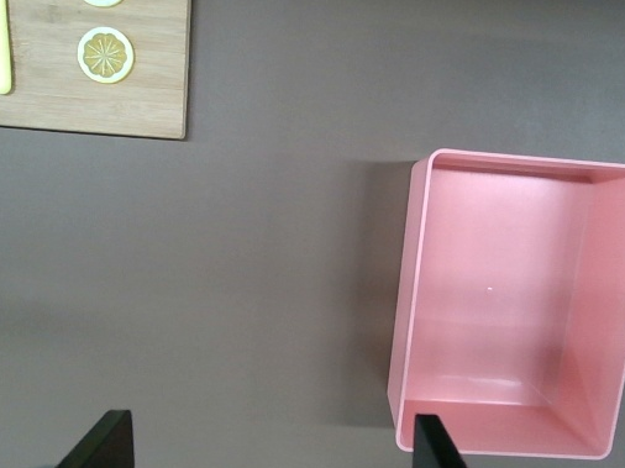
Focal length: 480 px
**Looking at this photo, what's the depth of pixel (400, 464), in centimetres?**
61.5 centimeters

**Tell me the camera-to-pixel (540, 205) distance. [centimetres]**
58.1 centimeters

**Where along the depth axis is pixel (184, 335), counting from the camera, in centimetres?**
58.1 centimeters

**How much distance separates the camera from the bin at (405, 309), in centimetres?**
53.1 centimeters

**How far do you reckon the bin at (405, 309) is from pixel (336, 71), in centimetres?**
28.1 centimeters

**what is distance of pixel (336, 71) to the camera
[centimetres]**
55.1 centimeters

